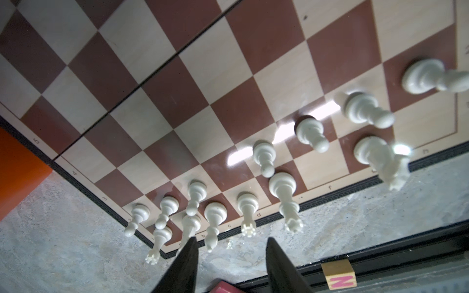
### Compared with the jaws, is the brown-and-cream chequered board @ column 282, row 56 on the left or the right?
right

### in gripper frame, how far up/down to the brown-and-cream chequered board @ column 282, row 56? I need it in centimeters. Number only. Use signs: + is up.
9.0

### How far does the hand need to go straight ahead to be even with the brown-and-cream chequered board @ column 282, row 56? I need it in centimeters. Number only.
4.0

